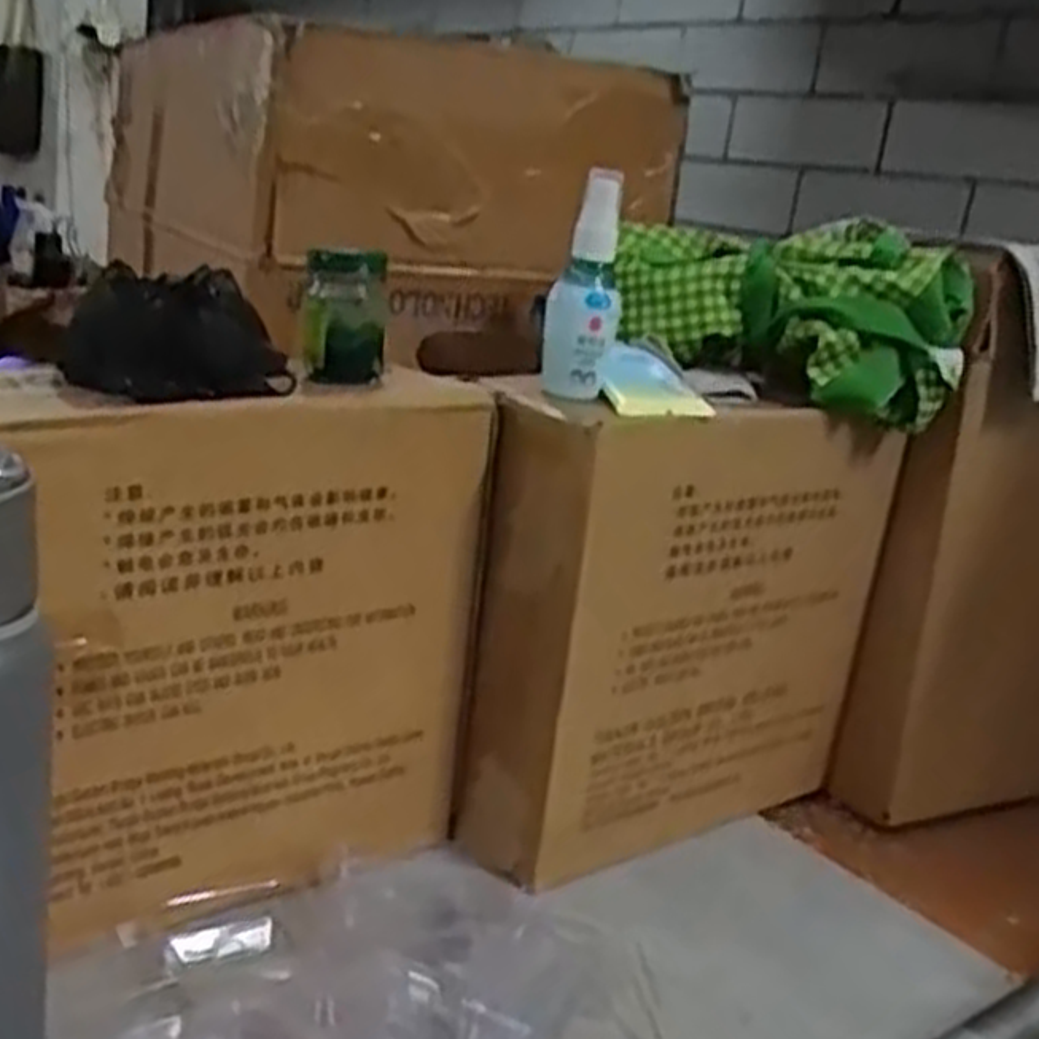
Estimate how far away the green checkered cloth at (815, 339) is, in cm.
75.9
